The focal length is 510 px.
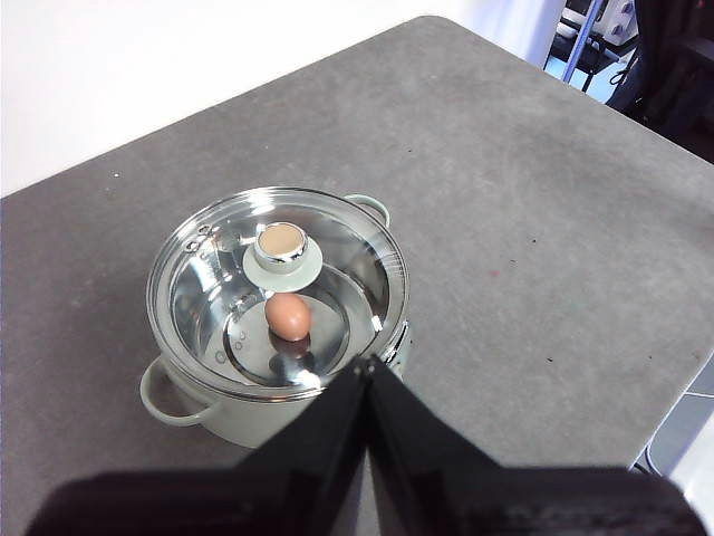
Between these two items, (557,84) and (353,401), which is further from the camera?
(557,84)

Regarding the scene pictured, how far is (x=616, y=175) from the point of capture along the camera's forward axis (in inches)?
31.95

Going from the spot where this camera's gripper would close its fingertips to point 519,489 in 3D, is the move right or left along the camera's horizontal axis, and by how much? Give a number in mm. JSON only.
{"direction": "right", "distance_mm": 16}

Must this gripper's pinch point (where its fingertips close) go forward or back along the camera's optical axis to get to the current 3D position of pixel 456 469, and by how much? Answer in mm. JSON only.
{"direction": "back", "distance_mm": 74}

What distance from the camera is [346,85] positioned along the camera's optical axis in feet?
3.041

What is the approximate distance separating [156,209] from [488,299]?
0.469 m

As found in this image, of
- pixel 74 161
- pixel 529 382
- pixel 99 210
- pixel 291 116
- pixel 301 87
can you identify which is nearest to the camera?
pixel 529 382

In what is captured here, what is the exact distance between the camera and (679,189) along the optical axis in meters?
0.798

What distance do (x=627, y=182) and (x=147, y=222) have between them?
721 mm

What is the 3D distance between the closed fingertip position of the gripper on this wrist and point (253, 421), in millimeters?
335

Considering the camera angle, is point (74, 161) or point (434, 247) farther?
point (74, 161)

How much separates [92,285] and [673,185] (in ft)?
2.803

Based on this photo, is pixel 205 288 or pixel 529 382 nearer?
pixel 205 288

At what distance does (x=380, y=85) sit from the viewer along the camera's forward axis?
0.933 m

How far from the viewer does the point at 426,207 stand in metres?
0.744

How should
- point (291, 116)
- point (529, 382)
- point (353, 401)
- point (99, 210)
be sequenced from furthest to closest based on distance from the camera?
point (291, 116)
point (99, 210)
point (529, 382)
point (353, 401)

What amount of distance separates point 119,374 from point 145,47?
0.469m

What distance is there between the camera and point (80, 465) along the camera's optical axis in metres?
0.499

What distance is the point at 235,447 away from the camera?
20.38 inches

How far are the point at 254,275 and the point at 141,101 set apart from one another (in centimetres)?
49.0

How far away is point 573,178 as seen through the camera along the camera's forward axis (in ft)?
2.632

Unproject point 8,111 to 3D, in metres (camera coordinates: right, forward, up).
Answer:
(-0.455, 0.647, 0.201)

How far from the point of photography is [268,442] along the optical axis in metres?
0.087

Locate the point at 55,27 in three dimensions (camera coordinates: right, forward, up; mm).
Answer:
(-384, 628, 299)

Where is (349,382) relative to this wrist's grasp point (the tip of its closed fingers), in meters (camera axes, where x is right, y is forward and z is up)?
(-0.003, -0.022, 0.002)

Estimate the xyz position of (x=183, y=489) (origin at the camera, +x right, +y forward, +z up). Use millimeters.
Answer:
(-19, 54, -24)

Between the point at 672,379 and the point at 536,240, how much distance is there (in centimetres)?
23.9
